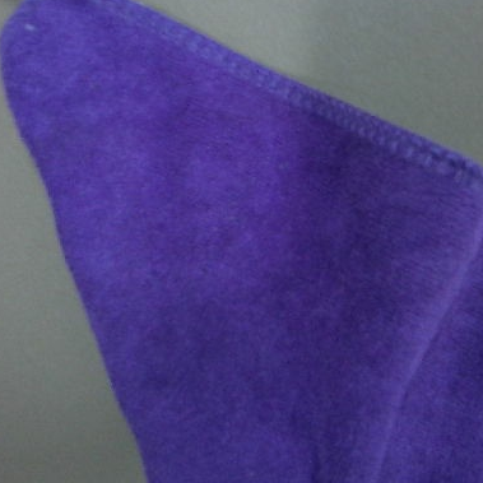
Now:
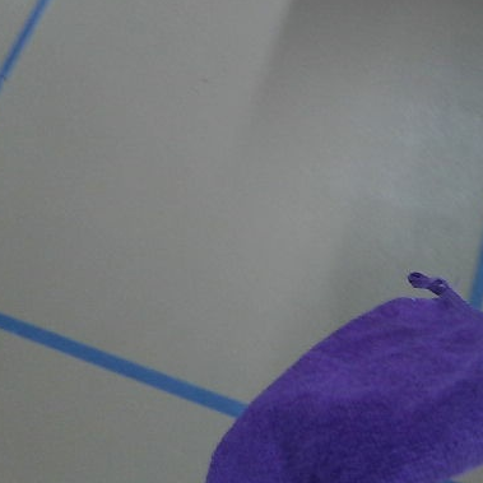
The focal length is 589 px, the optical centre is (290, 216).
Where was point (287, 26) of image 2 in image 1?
out of view
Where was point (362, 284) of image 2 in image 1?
out of view
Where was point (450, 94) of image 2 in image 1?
out of view
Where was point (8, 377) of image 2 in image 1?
out of view
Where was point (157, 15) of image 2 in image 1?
out of view
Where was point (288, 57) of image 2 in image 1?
out of view
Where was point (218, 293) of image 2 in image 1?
out of view
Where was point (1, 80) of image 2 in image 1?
out of view
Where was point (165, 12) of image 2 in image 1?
out of view
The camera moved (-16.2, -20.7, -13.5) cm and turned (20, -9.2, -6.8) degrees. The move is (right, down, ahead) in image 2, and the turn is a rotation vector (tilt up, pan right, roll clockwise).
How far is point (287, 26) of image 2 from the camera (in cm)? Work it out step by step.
In image 1: out of view, so can't triangulate
Depth by eye ≈ 45.3 cm
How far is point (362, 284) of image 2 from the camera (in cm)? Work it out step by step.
In image 1: out of view, so can't triangulate
Depth by eye ≈ 38.0 cm
